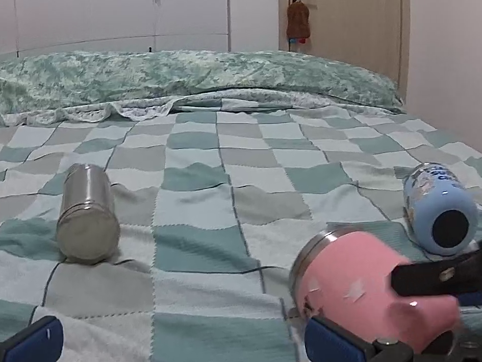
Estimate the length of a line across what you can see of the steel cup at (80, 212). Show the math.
Actual size ≈ 5.8 cm
Edge pixels: (60, 209), (117, 219)
Apparent size = sqrt((117 - 60)^2 + (219 - 209)^2) = 58 px
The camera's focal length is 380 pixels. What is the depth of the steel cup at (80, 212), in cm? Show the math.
Distance = focal length * actual size / apparent size = 380 * 5.8 / 58 = 38.0 cm
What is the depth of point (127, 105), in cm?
101.0
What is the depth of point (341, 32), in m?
2.022
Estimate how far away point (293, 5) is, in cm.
192.6
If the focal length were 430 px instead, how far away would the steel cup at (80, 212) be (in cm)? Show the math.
Distance = focal length * actual size / apparent size = 430 * 5.8 / 58 = 43.0 cm
